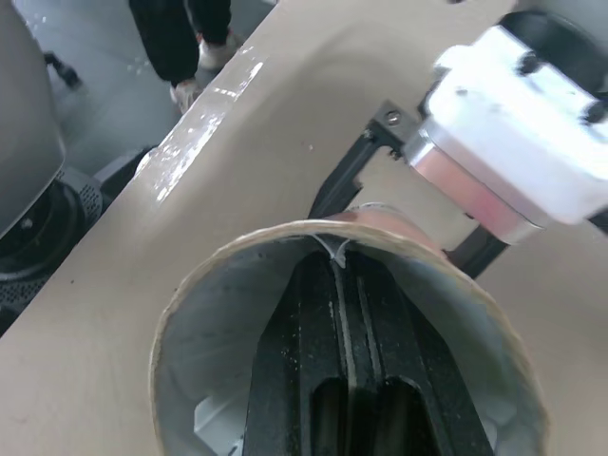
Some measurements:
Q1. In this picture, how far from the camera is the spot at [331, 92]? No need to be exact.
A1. 27 centimetres

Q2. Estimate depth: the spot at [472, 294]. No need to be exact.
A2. 7 centimetres

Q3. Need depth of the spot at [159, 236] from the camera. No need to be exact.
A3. 23 centimetres

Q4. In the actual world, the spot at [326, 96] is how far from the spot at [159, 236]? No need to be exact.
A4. 15 centimetres

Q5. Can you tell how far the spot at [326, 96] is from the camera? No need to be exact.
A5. 27 centimetres

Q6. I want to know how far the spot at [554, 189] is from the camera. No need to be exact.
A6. 8 centimetres

